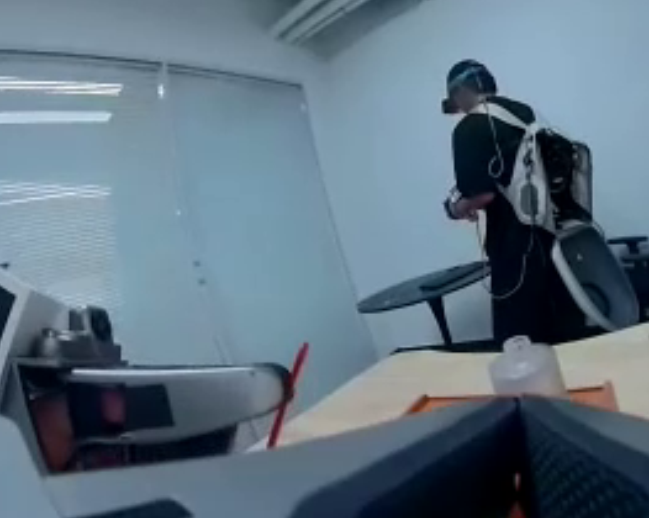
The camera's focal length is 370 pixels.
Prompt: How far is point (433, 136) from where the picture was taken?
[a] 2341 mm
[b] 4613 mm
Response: [a]

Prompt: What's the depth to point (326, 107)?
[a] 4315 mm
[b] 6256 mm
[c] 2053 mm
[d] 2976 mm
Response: [d]

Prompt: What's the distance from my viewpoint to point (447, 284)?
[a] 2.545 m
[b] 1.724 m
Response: [b]

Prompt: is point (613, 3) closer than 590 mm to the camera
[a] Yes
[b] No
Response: [b]

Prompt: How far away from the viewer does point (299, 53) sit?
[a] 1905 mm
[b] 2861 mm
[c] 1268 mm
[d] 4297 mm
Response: [b]

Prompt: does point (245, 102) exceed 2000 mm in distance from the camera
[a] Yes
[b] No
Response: [a]

